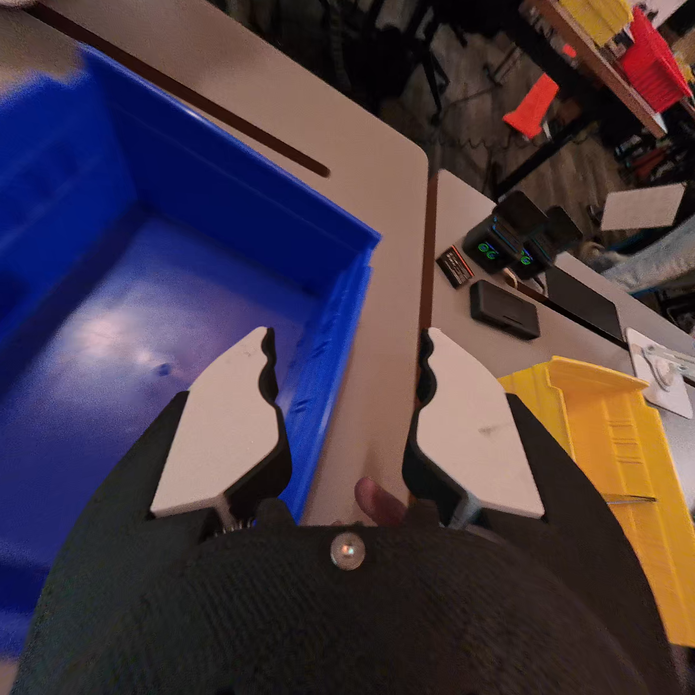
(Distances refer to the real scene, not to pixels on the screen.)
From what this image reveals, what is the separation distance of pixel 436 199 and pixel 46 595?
54.1cm

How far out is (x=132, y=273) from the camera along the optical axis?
0.238m

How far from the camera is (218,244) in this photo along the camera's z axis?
0.278 m

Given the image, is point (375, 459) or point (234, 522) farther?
point (375, 459)

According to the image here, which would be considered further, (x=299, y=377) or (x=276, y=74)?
(x=276, y=74)

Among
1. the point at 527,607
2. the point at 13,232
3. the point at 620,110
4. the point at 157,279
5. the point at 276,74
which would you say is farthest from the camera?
the point at 620,110

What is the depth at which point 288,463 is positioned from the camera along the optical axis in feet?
0.248

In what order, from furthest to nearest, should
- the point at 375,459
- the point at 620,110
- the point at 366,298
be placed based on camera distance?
the point at 620,110 > the point at 366,298 > the point at 375,459

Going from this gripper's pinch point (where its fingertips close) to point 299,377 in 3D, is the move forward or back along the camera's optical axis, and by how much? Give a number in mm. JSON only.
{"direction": "forward", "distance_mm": 95}

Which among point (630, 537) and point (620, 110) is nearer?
point (630, 537)

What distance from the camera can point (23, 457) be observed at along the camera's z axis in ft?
0.598

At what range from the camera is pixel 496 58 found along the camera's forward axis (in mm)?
2795

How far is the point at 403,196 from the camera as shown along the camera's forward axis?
1.408ft

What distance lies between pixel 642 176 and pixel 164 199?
548.1cm

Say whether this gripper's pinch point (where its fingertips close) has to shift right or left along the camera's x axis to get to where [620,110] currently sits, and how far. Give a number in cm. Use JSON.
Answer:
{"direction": "right", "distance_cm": 121.2}

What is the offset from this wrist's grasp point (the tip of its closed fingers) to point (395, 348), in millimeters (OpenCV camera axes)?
(56, 9, 197)

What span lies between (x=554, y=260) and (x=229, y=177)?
19.98 inches

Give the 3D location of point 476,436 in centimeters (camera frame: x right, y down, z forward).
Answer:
(3.3, 2.3, 7.5)

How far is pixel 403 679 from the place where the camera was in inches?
1.48

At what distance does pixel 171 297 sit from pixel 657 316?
1.091 meters

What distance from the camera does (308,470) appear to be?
158 mm

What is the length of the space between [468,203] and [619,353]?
0.449m

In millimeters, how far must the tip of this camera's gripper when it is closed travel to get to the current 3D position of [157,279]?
196

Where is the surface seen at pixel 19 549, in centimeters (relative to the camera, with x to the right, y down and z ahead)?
(-19.2, 11.8, 17.1)

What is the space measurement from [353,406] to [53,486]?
0.733ft

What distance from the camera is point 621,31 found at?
3.934ft

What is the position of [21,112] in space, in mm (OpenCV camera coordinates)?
(-169, -122, 151)
